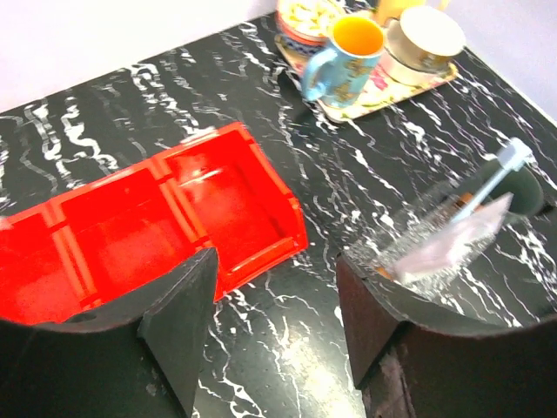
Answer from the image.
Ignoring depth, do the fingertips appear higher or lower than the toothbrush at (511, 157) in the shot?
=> Lower.
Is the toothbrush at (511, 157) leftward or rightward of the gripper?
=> Right.
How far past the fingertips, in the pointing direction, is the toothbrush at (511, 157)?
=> Roughly 18.9 centimetres.
